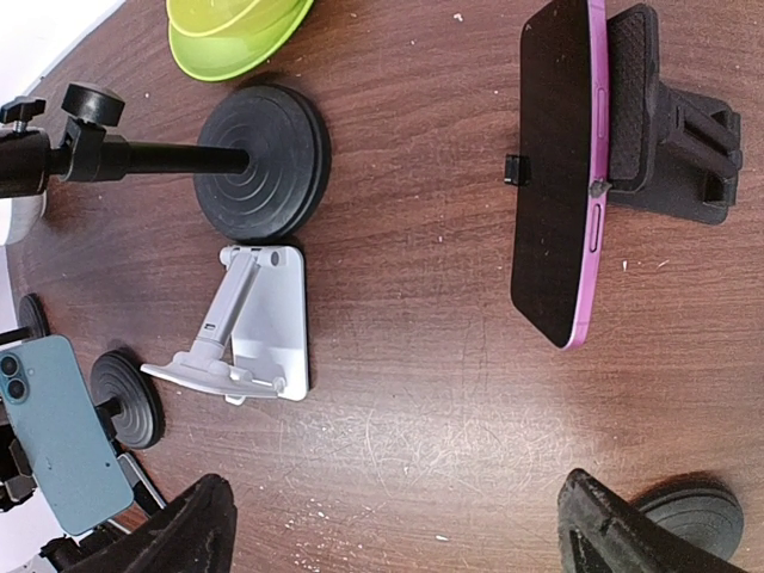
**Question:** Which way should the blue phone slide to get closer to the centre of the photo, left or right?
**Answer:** right

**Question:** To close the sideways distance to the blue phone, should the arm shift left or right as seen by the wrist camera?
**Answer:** left

